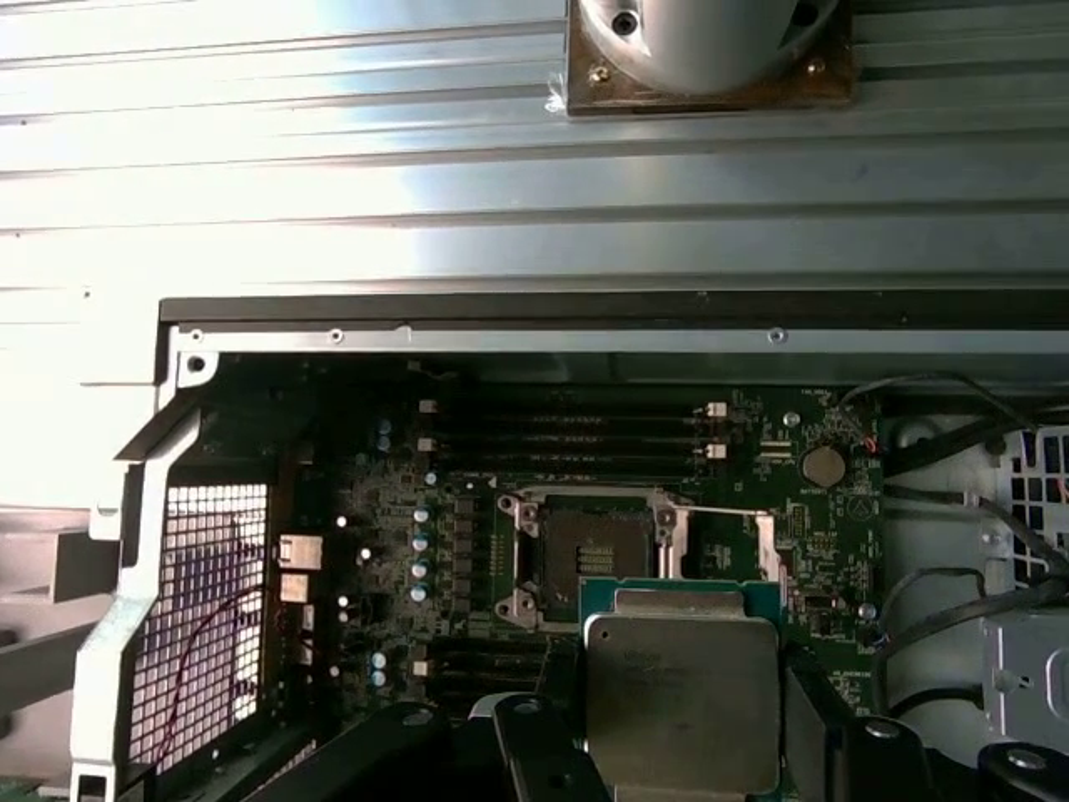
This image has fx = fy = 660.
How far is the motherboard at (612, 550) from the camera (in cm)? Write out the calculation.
Actual size ≈ 28.2 cm
Endpoints: (325, 546), (881, 555)
Size in the image = √((881 − 325)² + (555 − 546)²) = 556 px
Depth = focal length × actual size / size in the image = 660 × 28.2 / 556 = 33.5 cm
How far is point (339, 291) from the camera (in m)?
0.39
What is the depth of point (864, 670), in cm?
31.8
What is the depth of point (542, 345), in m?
0.20
